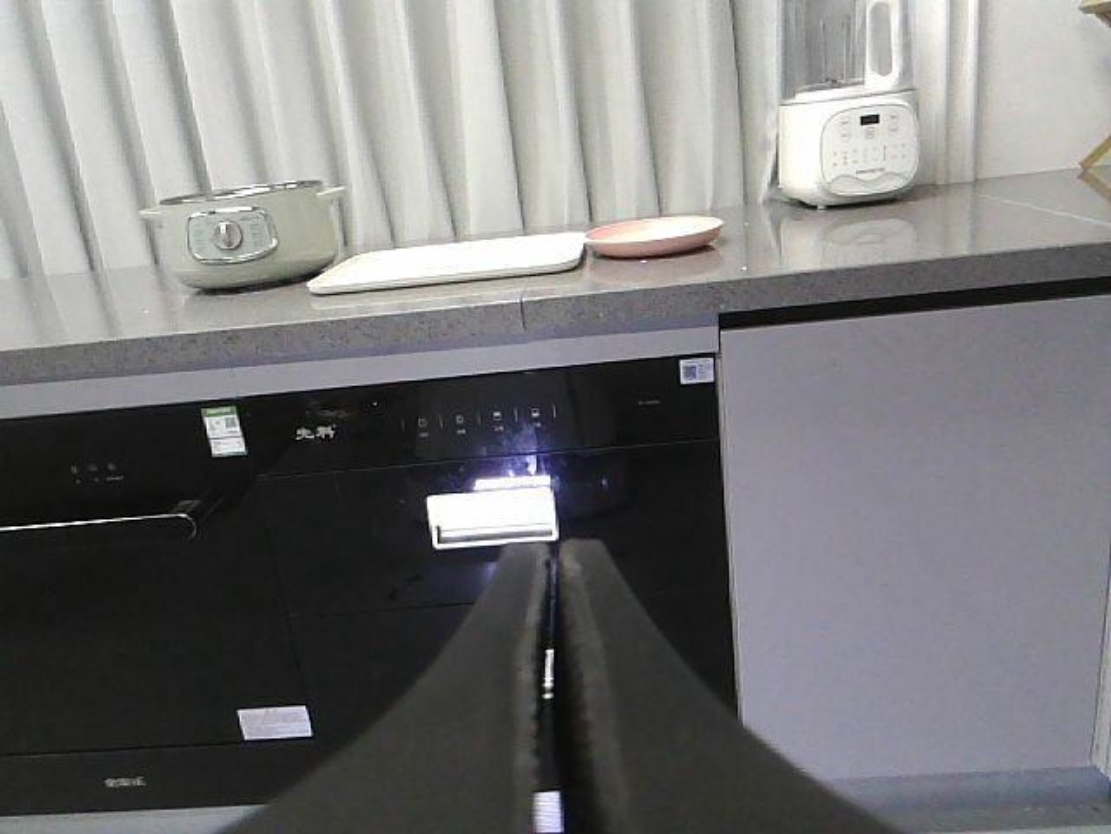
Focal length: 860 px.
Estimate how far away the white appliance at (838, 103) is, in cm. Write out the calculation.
Physical size: about 20.0 cm
Opposite edges: (782, 103), (915, 103)
Size in pixels = 915 - 782 = 133 px
Depth = focal length * physical size / size in pixels = 860 * 20.0 / 133 = 129.3 cm
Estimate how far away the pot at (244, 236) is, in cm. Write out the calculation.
Physical size: about 24.7 cm
Opposite edges: (160, 249), (332, 223)
Size in pixels = sqrt((332 - 160)^2 + (249 - 223)^2) = 174 px
Depth = focal length * physical size / size in pixels = 860 * 24.7 / 174 = 122.1 cm
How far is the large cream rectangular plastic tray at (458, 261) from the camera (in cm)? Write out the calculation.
Physical size: about 38.0 cm
Opposite edges: (321, 275), (581, 249)
Size in pixels = sqrt((581 - 321)^2 + (275 - 249)^2) = 261 px
Depth = focal length * physical size / size in pixels = 860 * 38.0 / 261 = 125.2 cm
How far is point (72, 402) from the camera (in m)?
1.082
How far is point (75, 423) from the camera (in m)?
1.092
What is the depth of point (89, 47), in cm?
157.2
